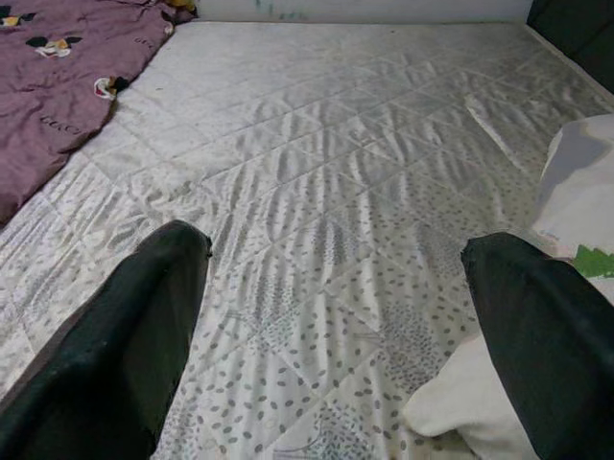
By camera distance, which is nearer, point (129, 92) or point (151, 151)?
point (151, 151)

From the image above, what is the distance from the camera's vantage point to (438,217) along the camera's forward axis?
57.7 cm

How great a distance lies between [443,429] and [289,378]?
0.499ft

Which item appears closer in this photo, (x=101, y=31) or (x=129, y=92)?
(x=129, y=92)

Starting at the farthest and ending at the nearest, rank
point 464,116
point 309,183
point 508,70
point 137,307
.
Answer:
point 508,70, point 464,116, point 309,183, point 137,307

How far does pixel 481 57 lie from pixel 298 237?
2.642ft

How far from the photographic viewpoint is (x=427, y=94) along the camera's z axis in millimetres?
868

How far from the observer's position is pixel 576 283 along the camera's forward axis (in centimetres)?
7.0

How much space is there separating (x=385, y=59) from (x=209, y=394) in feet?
2.992

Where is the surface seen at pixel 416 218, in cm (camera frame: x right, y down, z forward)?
(16.4, -1.3, 57.6)

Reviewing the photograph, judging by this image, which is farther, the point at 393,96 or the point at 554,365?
the point at 393,96

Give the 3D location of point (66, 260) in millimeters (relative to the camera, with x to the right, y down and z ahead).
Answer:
(-317, 44, 520)

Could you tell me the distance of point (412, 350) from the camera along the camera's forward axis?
42.0 cm

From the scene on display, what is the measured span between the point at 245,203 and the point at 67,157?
1.159 ft

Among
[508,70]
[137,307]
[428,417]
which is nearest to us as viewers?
[137,307]

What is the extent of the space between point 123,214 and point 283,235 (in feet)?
0.811

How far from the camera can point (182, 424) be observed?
0.367 metres

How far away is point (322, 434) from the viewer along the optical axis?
0.359m

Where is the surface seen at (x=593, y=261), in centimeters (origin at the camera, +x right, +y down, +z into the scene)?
(24.8, 2.9, 33.5)

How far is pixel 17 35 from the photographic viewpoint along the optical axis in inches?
41.26

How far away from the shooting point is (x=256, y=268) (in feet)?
1.653

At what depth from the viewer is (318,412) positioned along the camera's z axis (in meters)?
0.373

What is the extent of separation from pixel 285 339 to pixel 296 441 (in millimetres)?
104
